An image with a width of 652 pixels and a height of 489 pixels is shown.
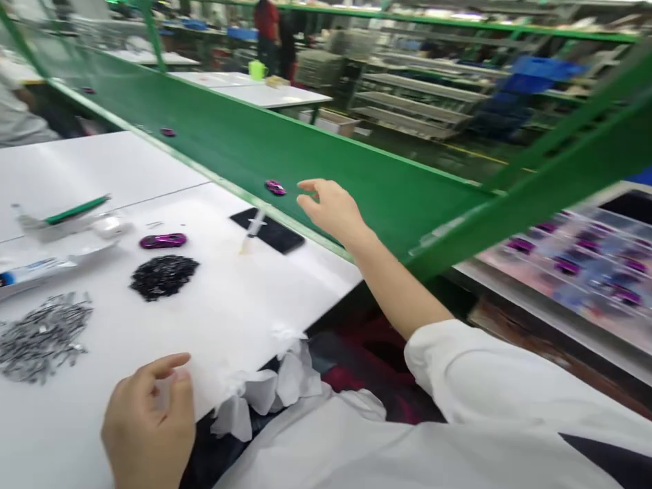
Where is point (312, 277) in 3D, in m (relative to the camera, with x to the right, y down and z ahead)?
(-0.023, 0.069, 0.350)

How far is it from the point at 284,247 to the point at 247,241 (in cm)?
6.6

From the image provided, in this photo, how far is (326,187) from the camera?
303 mm

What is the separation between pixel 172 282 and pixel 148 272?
0.046m

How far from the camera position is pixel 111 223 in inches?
11.99

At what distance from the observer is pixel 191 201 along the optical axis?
1.417ft

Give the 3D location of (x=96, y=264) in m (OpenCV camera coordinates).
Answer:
(-0.336, 0.039, 0.254)

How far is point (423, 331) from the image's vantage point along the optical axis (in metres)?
0.278

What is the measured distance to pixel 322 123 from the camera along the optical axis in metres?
1.486

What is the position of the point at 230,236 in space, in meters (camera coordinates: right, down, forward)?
(-0.168, -0.019, 0.364)

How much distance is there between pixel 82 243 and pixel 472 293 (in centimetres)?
62.5

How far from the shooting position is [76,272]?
0.789 ft

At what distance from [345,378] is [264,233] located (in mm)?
349

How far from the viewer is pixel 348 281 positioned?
375 millimetres

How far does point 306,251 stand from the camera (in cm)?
39.5

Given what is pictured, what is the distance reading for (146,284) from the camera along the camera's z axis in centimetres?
24.9
